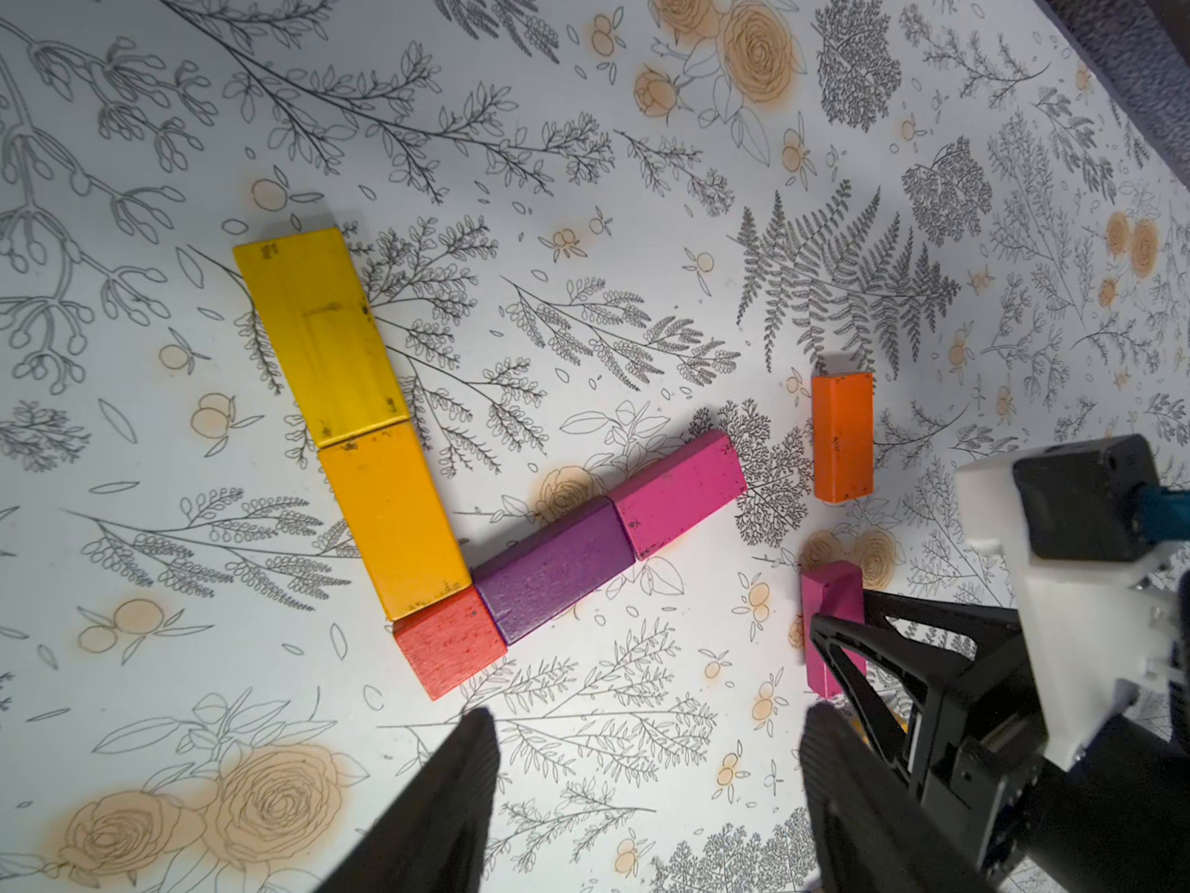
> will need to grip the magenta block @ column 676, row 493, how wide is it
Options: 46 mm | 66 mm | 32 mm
32 mm
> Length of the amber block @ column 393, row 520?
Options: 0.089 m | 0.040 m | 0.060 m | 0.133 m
0.060 m
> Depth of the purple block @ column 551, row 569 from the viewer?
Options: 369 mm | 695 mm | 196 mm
196 mm
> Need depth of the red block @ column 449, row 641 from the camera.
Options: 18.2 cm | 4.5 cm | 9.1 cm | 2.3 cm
18.2 cm
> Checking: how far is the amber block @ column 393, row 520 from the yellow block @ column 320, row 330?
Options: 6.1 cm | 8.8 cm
6.1 cm
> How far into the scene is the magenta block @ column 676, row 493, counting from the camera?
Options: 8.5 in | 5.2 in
8.5 in
